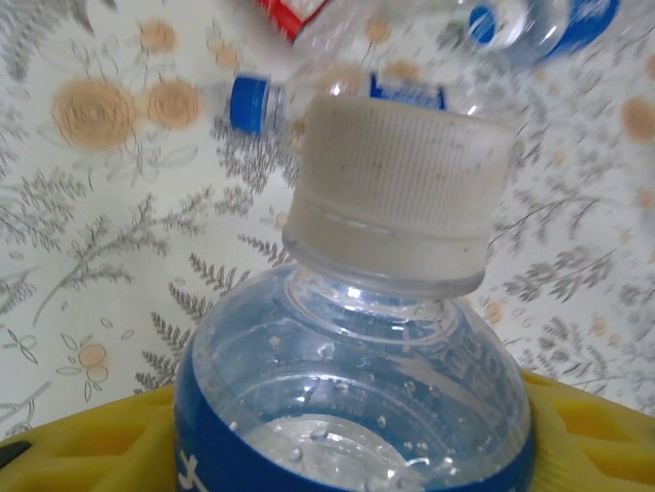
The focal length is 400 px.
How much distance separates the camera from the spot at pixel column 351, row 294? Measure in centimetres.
It's 7.2 cm away.
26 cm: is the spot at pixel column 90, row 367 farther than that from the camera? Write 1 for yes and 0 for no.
0
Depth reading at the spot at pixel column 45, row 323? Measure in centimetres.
That's 20.3 cm.
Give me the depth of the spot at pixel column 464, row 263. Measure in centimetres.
It's about 6.9 cm away.
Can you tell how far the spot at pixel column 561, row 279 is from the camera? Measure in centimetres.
The spot at pixel column 561, row 279 sits about 30.0 cm away.
